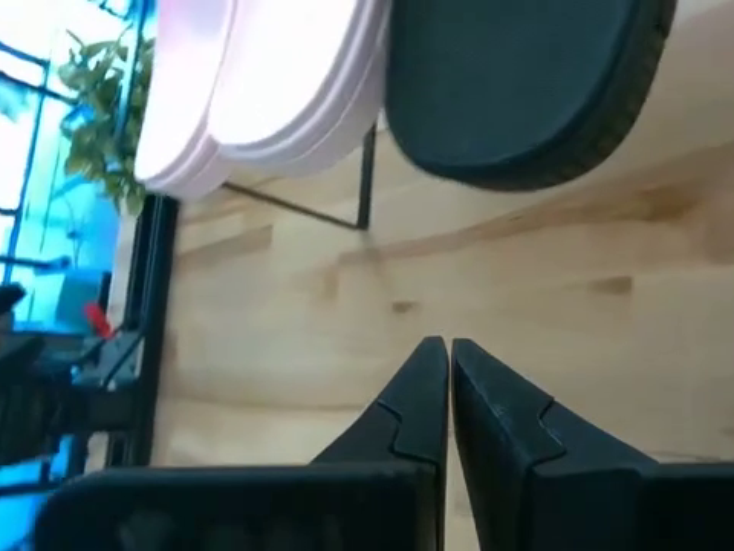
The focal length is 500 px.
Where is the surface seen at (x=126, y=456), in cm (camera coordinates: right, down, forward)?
(-26.2, 19.9, 57.2)

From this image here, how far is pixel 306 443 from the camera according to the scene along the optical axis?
0.396m

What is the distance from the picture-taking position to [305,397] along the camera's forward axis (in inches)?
16.02

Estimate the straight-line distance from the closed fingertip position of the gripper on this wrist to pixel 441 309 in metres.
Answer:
0.220

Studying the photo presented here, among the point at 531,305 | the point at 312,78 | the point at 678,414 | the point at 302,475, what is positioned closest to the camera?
the point at 302,475

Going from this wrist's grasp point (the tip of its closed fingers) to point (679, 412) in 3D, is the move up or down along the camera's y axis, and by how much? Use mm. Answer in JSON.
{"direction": "down", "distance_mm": 45}

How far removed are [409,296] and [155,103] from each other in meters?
0.190

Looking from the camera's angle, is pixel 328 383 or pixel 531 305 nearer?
pixel 531 305

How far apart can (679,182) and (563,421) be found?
8.72 inches

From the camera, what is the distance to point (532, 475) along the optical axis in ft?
0.194

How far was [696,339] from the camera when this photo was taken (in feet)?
0.718

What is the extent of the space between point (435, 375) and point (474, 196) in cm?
25.5

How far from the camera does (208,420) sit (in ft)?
1.645

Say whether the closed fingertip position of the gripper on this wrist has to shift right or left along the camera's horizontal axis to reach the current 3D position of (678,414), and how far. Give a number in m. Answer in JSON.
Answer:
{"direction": "right", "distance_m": 0.124}

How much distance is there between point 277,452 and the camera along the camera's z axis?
41.9 cm

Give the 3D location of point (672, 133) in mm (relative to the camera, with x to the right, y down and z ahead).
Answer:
(156, -72, 241)

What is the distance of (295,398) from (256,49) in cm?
29.3

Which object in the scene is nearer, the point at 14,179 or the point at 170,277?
the point at 170,277

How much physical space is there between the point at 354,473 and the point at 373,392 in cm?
32.6

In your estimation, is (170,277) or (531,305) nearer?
(531,305)

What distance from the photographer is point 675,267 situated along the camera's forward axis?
0.230m

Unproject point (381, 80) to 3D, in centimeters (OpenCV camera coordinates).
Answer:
(0.5, -6.0, 15.5)

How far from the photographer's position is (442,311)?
32.4 centimetres

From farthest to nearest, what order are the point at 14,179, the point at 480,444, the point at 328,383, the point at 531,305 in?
the point at 14,179 > the point at 328,383 > the point at 531,305 > the point at 480,444

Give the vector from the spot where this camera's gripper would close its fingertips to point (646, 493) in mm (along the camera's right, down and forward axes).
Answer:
(1, -1, -71)

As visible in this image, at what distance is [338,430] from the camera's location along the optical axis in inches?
14.70

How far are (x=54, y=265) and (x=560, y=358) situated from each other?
385.6cm
